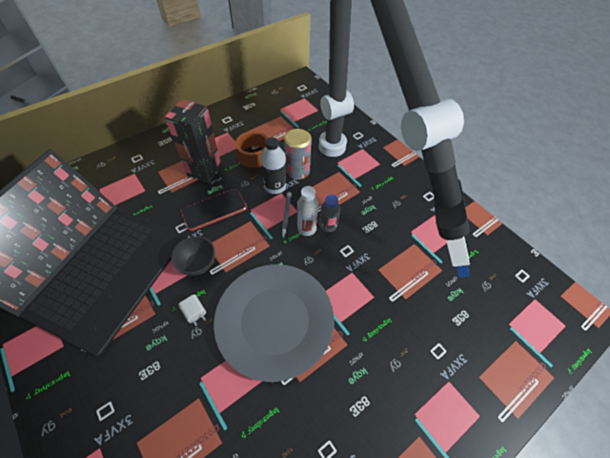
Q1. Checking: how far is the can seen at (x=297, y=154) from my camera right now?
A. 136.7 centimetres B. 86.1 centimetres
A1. B. 86.1 centimetres

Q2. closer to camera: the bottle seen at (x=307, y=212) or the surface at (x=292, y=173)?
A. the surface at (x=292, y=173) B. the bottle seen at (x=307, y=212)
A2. B. the bottle seen at (x=307, y=212)

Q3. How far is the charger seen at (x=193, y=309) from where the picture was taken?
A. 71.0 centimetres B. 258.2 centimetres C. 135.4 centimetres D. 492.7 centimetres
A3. A. 71.0 centimetres

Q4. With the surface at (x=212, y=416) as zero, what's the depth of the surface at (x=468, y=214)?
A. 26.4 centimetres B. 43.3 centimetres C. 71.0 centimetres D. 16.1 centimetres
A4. A. 26.4 centimetres

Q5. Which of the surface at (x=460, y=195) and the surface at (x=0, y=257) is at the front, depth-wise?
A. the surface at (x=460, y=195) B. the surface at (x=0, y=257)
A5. A. the surface at (x=460, y=195)

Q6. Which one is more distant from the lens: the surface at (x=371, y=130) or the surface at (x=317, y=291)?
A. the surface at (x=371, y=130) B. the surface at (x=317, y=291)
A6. A. the surface at (x=371, y=130)

